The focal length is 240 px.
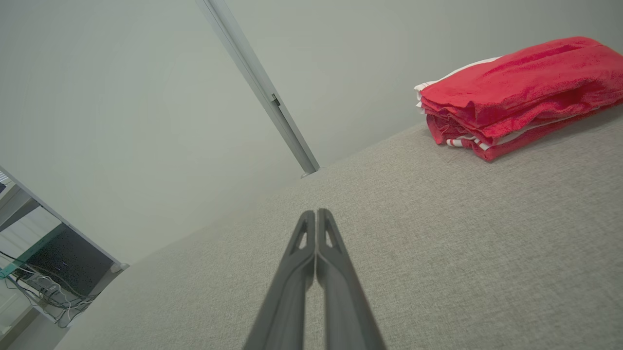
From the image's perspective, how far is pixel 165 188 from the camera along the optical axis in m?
0.86

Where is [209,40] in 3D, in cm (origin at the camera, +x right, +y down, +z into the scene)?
(-26.8, -40.6, 62.0)

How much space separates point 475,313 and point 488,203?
0.10 m

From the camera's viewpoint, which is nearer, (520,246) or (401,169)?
(520,246)

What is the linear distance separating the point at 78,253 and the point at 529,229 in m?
2.53

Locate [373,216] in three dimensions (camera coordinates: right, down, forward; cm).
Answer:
(6.8, 2.3, 26.0)

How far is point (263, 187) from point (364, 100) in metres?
0.44

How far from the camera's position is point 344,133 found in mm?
728

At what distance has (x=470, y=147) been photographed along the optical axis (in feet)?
0.90

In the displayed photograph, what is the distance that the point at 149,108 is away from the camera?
28.17 inches

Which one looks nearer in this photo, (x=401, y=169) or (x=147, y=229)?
(x=401, y=169)

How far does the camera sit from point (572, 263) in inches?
5.52

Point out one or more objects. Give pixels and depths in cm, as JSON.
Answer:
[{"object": "dark panel", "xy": [58, 272], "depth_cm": 157.7}, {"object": "garment", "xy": [521, 97], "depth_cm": 21.2}]

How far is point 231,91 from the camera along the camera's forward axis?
0.69 metres

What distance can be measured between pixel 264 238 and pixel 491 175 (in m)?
0.28

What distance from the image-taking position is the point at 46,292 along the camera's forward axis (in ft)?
5.05

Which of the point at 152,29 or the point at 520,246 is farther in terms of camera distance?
the point at 152,29

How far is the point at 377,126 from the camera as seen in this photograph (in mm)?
711
